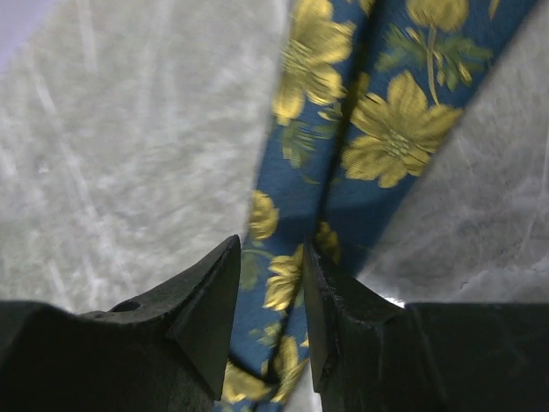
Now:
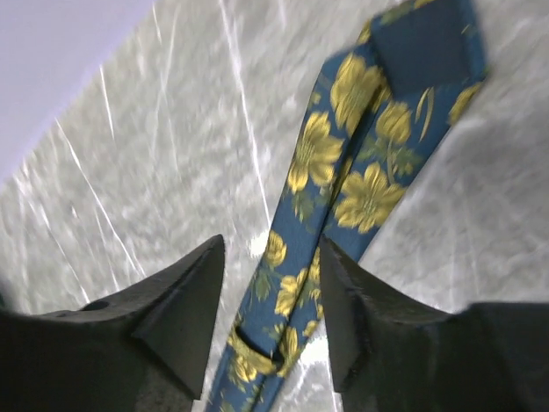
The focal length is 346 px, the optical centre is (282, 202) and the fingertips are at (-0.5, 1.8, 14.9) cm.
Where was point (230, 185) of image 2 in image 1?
[247, 174]
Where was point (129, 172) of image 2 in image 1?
[110, 130]
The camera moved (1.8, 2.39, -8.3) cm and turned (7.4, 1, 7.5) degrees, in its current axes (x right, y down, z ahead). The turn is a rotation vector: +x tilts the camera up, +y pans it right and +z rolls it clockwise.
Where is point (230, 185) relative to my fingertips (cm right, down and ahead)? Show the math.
In image 1: (247, 174)
Lens distortion: small
With the camera's turn undone = (247, 174) rotated by (-7.4, -1, -7.5) degrees = (241, 224)
Disparity in y = 224 - 185 = 39 px
Pixels from centre = 224 - 202 = 22 px
Depth = (focal length · move down - pixels from centre · move ahead) / disparity = (346 · 2.39 - 22 · (-8.3)) / 39 = (826.94 - (-182.6)) / 39 = 1009.54 / 39 = 25.9 cm
Right of the camera = (x - centre x) · depth / focal length = (230 - 282) · 25.9 / 346 = -3.9 cm
Down from the camera = (y - centre y) · depth / focal length = (185 - 202) · 25.9 / 346 = -1.3 cm
Offset = (right, down, depth) - fingertips = (-3.9, -1.3, 25.9) - (-0.5, 1.8, 14.9) = (-3.4, -3.1, 11.0) cm
Between the fingers? no
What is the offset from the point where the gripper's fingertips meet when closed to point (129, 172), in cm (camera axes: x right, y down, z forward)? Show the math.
In image 1: (110, 130)
Lens distortion: small
With the camera's turn undone = (110, 130) rotated by (-7.4, -1, -7.5) degrees = (100, 198)
Disparity in x = 100 - 129 = -29 px
Pixels from centre = 100 - 282 = -182 px
Depth = (focal length · move right - pixels from centre · move ahead) / disparity = (346 · 1.8 - (-182) · (-8.3)) / (-29) = (622.8 - 1510.6) / (-29) = -887.8 / (-29) = 30.6 cm
Right of the camera ≈ -13.7 cm
Down from the camera ≈ -2.7 cm
Offset = (right, down, depth) - fingertips = (-13.7, -2.7, 30.6) - (-0.5, 1.8, 14.9) = (-13.2, -4.5, 15.7) cm
Between the fingers? no
